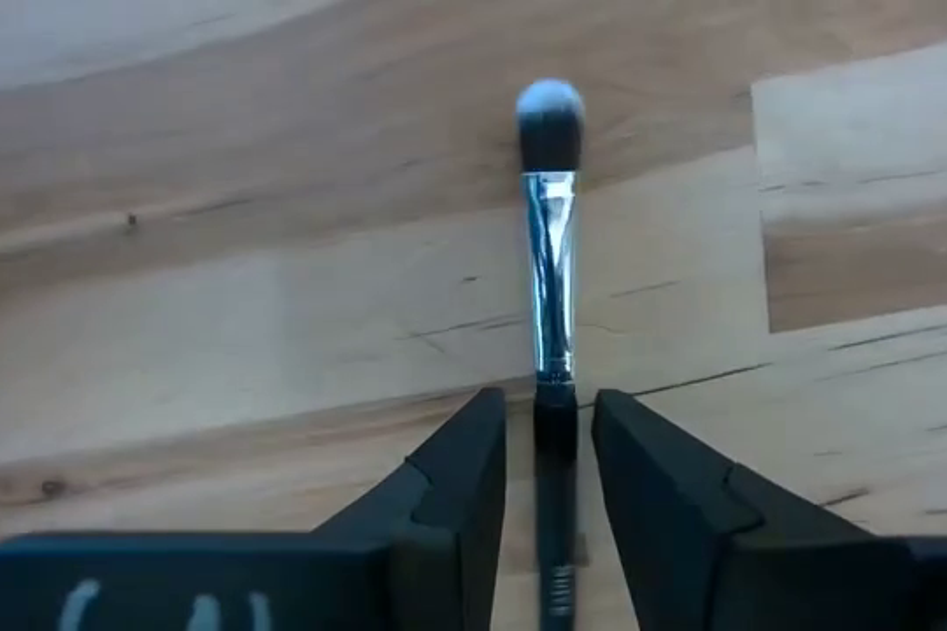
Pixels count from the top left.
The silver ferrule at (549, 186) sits 5 cm from the gripper's fingertips.
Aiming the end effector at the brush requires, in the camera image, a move up.
